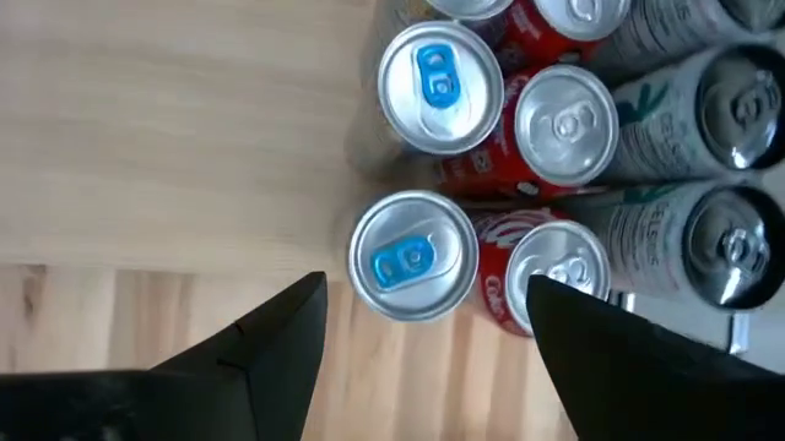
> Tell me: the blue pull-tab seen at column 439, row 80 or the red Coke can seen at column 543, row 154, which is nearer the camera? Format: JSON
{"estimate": "blue pull-tab"}
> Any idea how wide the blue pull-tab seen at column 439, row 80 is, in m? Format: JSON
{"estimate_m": 0.014}
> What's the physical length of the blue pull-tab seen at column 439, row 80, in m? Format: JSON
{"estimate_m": 0.024}
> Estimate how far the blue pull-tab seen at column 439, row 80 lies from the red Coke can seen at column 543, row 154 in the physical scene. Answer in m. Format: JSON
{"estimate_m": 0.060}
